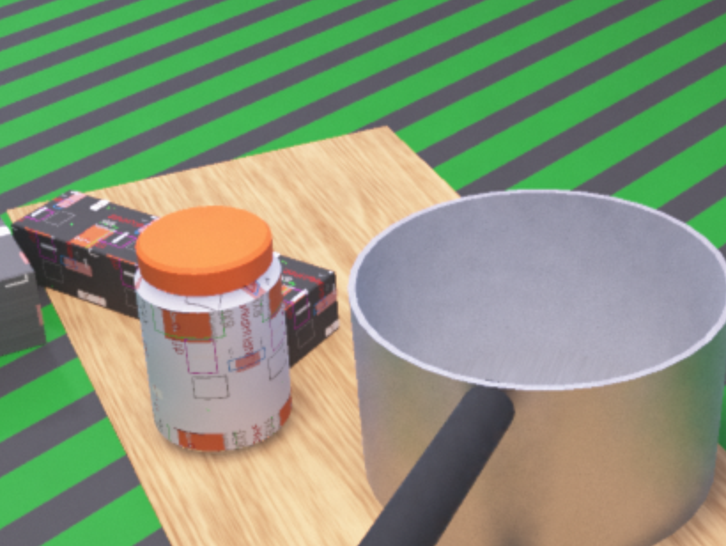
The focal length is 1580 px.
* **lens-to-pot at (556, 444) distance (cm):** 64
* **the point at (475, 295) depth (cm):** 79
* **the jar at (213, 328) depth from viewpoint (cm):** 71
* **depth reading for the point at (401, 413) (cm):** 67
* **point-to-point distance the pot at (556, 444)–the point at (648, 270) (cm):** 15
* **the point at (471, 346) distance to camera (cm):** 80
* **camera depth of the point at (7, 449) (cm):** 77
